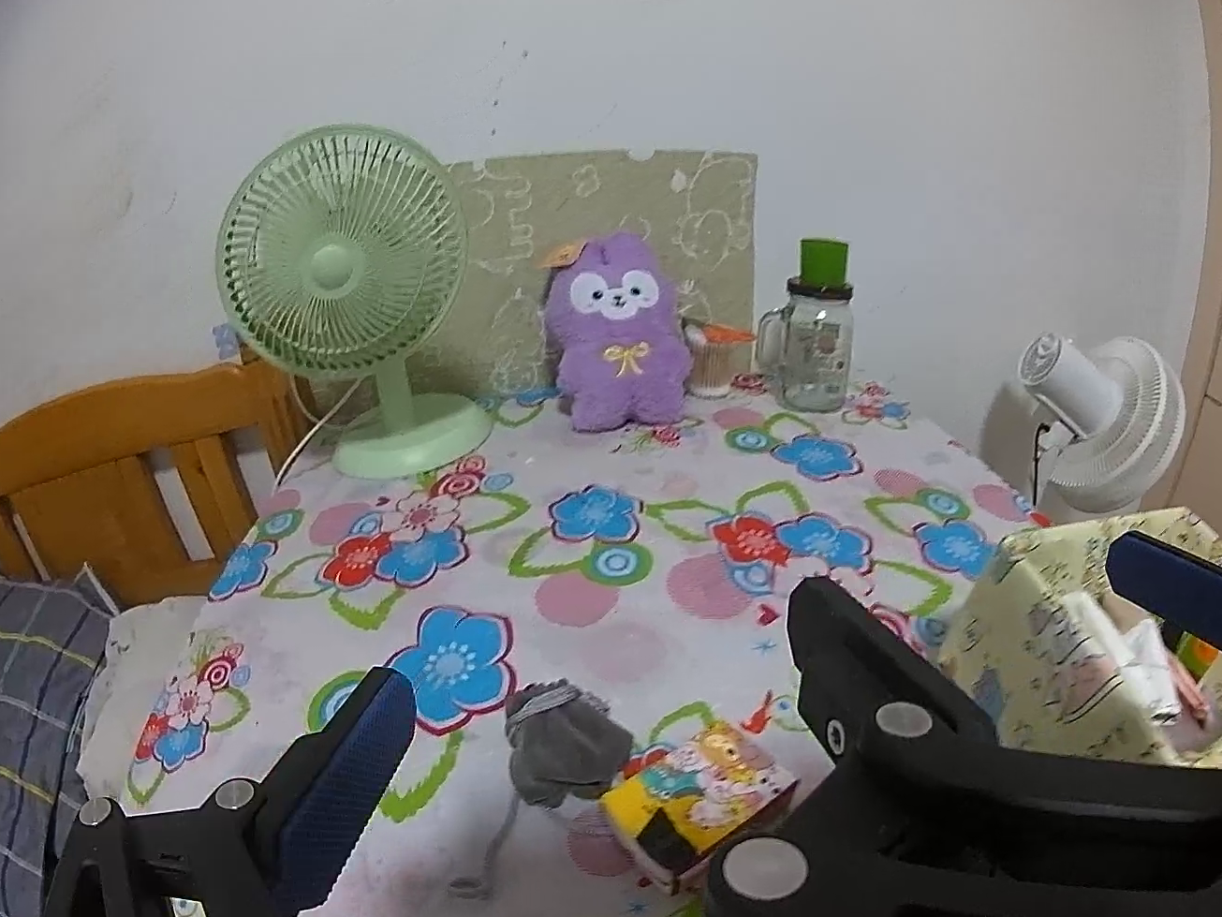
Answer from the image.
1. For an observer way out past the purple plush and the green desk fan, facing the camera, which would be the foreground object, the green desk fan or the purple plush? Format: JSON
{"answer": "the purple plush"}
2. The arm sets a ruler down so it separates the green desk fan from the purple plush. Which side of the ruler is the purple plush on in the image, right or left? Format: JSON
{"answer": "right"}
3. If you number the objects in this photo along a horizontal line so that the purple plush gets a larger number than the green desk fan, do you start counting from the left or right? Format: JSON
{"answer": "left"}
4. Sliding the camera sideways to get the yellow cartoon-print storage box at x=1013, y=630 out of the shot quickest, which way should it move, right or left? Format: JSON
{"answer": "left"}
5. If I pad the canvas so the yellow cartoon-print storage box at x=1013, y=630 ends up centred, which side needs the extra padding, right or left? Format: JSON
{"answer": "right"}
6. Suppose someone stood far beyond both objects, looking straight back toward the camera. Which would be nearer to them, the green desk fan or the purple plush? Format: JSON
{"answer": "the purple plush"}
